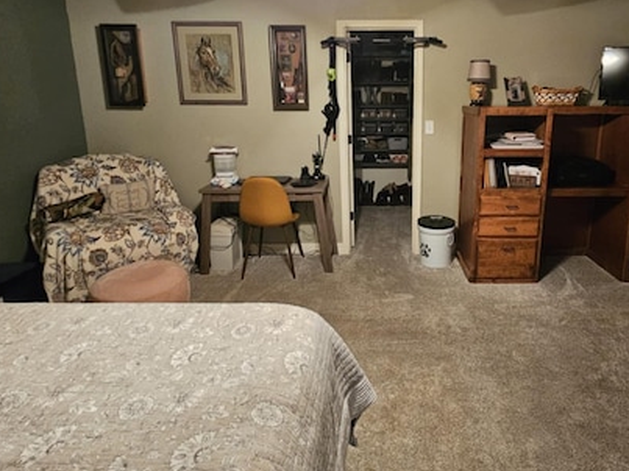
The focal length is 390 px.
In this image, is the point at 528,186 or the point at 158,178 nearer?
the point at 528,186

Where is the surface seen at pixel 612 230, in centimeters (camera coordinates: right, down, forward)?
(245, -4, 285)

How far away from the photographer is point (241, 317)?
1344mm

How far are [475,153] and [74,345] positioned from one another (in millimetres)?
2558

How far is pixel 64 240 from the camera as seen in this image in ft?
9.43

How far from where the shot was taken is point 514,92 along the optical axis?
9.22 feet

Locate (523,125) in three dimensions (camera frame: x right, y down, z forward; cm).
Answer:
(177, -93, 294)

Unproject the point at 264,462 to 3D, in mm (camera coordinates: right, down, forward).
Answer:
(-81, 432, 864)

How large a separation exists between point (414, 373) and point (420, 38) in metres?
2.51

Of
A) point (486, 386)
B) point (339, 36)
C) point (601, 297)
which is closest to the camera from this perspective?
point (486, 386)

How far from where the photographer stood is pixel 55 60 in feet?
10.9

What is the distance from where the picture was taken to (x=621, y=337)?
2.17 meters

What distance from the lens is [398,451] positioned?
1.73m

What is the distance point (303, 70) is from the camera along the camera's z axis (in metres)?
3.22

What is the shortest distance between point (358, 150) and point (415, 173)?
5.47 feet

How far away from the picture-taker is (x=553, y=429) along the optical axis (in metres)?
1.71

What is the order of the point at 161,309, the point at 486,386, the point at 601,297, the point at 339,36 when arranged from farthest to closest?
the point at 339,36, the point at 601,297, the point at 486,386, the point at 161,309

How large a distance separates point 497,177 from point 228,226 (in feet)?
7.29

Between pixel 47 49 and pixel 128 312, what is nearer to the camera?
pixel 128 312

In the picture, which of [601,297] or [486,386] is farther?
[601,297]

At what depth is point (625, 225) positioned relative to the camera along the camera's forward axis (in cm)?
267

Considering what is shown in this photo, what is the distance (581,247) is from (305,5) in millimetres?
3251

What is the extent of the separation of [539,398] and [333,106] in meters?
2.54
